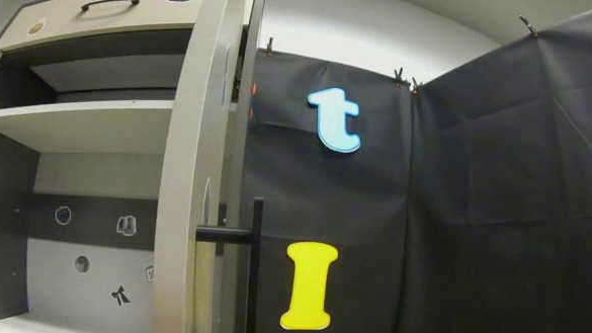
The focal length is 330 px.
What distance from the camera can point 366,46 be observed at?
4.765ft

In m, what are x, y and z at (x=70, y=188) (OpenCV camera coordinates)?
(-0.492, 0.034, 0.583)

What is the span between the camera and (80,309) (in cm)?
50.6

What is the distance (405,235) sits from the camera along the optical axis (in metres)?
1.01

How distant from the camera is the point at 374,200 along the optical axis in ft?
3.35

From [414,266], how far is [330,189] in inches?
15.57

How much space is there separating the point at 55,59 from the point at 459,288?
47.25 inches

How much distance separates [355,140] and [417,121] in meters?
0.29

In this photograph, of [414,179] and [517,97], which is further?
[414,179]

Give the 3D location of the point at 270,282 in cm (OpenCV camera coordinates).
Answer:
(-7.3, 38.5, 88.6)

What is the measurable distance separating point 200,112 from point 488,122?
96.1cm

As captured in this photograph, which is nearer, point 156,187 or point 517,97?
point 156,187

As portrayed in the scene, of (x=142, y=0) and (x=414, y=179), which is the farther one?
(x=414, y=179)

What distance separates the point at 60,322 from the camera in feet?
1.57

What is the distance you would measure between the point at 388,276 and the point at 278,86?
31.71 inches

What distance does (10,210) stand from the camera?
486 mm

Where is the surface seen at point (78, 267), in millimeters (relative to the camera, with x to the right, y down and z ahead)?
(-458, 222, 534)

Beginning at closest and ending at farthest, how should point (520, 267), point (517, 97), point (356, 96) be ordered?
point (520, 267) → point (517, 97) → point (356, 96)

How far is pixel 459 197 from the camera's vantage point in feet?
2.92

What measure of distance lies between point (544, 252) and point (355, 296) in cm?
59.0

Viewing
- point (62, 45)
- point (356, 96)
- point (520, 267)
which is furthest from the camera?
point (356, 96)

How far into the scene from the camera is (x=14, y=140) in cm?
50.3

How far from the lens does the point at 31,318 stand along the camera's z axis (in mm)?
449
